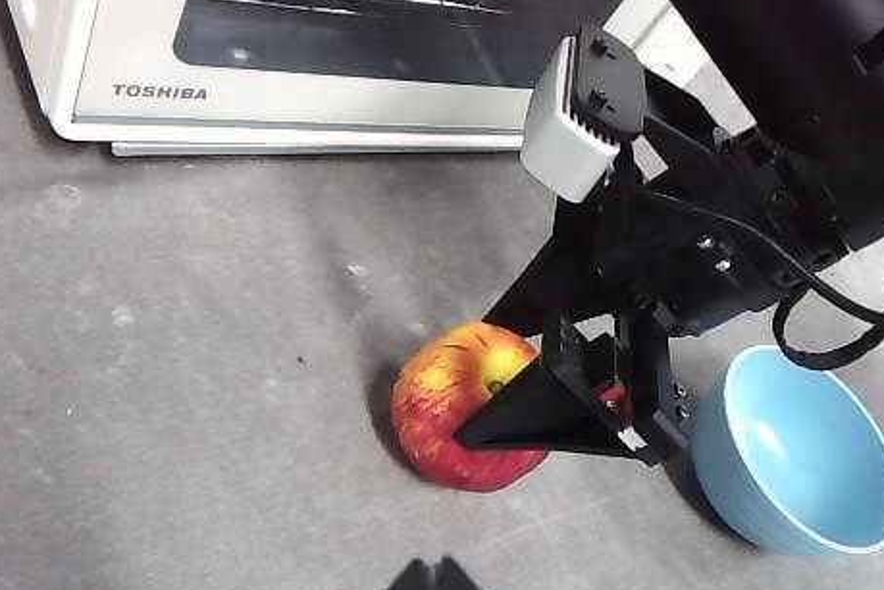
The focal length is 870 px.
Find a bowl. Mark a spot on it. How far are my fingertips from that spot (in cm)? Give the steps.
Where the fingertips would meet: at (441, 581), depth ≈ 12.3 cm
Bowl: at (794, 465), depth ≈ 52.3 cm
Ahead = object depth − fingertip depth = 52.3 − 12.3 = 40.0 cm
Right of the fingertips ≈ 21.3 cm
Down from the fingertips ≈ 2.6 cm
Distance = √(ahead² + right² + down²) = √(40.0² + 21.3² + 2.6²) = 45.4 cm
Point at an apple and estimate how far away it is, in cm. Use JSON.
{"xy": [465, 365], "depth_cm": 37.6}
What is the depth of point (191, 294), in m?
0.398
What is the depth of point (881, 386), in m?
0.638
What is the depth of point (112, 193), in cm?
40.5
